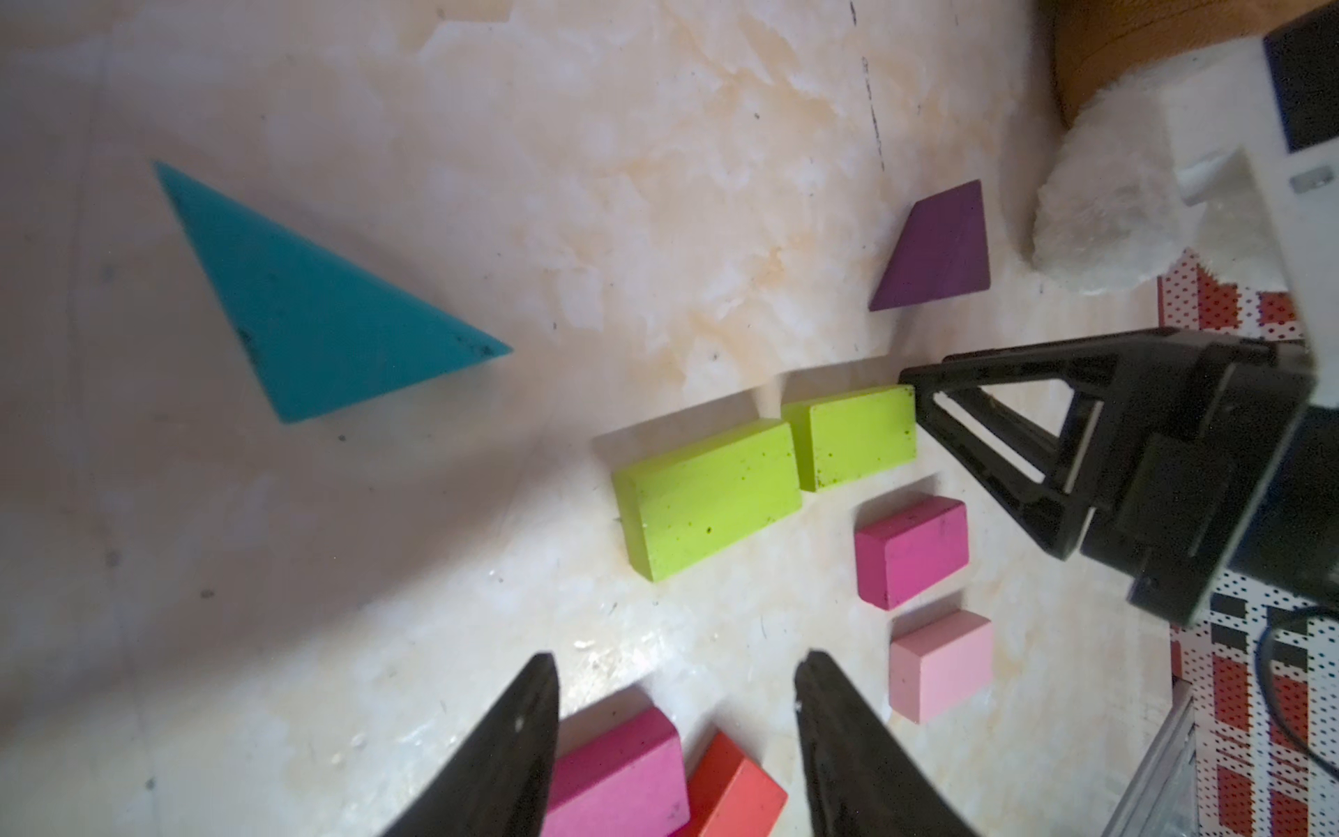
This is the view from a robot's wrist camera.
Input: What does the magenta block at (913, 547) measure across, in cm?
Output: About 3.2 cm.
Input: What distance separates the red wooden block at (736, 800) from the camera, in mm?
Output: Its depth is about 151 mm.
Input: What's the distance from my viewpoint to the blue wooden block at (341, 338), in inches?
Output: About 3.2 in.
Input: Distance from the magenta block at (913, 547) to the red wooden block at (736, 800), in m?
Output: That's roughly 0.111 m.
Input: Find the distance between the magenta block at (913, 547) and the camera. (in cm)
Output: Maybe 19.5 cm.
